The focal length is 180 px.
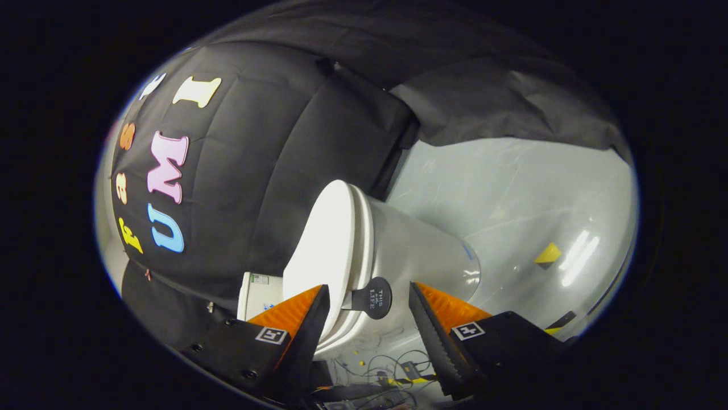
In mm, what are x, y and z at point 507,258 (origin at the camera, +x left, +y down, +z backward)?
(-439, 182, -437)

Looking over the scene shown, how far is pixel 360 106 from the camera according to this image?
79.7 cm

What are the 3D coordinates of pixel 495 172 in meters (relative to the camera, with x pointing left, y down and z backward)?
(-0.502, -0.164, -0.586)

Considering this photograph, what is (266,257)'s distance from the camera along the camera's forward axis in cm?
93.3

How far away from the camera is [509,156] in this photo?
54.3 cm

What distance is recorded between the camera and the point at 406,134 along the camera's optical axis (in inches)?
40.61

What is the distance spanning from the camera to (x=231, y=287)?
0.87 meters

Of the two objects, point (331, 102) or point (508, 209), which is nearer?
point (508, 209)

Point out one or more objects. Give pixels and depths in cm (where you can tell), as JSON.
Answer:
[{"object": "yellow marker", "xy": [549, 254]}, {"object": "glossy pale floor", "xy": [511, 188], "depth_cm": 51.0}, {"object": "black cloth wall", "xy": [256, 171], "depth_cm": 71.6}, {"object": "white toilet", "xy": [421, 250]}]

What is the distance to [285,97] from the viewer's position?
1.986 ft

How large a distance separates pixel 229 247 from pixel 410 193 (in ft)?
3.58

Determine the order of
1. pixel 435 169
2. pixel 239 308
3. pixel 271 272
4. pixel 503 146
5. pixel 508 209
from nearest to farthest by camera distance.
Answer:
pixel 239 308, pixel 508 209, pixel 503 146, pixel 435 169, pixel 271 272

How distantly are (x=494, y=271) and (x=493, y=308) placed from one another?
0.15 meters

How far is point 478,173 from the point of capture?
0.66m

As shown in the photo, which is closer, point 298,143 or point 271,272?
point 298,143

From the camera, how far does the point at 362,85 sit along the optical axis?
0.73 m

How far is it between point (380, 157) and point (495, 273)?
2.828 ft

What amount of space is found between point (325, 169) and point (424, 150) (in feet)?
1.90
